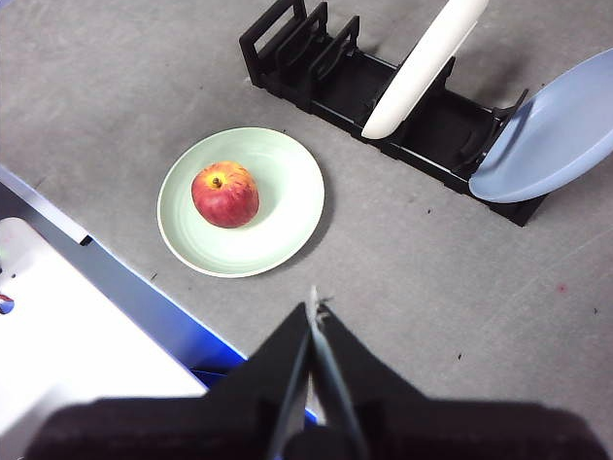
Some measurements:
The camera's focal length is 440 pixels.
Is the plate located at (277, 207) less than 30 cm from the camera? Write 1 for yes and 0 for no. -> 0
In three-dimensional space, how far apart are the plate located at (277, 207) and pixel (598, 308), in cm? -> Approximately 36.2 cm.
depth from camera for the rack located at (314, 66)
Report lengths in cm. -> Estimated at 52.4 cm.
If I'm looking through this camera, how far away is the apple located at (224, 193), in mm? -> Somewhere near 471 mm.
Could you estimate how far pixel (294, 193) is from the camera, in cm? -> Estimated at 53.2 cm.
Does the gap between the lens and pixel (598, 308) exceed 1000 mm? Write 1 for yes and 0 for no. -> 0
